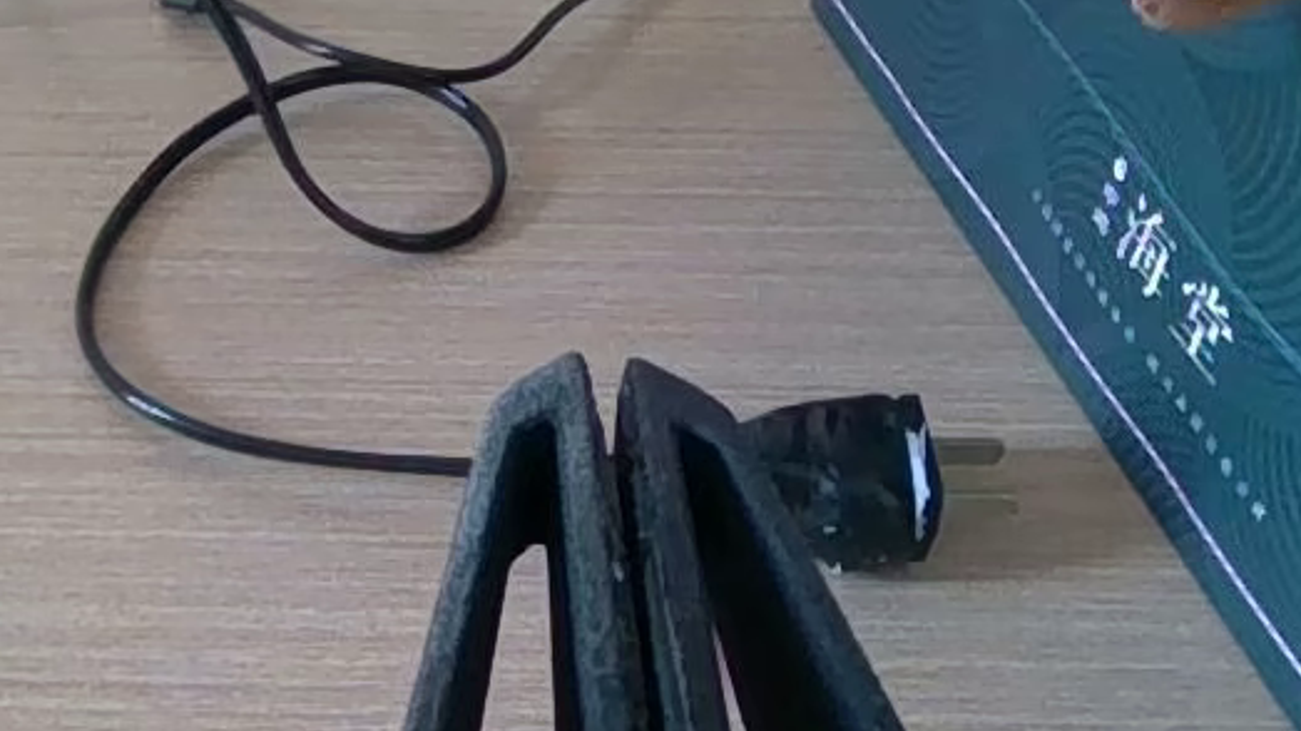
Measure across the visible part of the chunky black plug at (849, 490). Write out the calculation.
Actual size ≈ 3.1 cm
Edges: (832, 398), (865, 569)
Apparent size = √((865 - 832)² + (569 - 398)²) = 174 px
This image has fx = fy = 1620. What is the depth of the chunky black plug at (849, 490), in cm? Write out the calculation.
Depth = focal length × actual size / apparent size = 1620 × 3.1 / 174 = 28.9 cm
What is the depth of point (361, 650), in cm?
28.0
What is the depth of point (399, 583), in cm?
28.9
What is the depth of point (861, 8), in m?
0.38
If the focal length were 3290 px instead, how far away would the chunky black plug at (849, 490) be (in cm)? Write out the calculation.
Depth = focal length × actual size / apparent size = 3290 × 3.1 / 174 = 58.6 cm
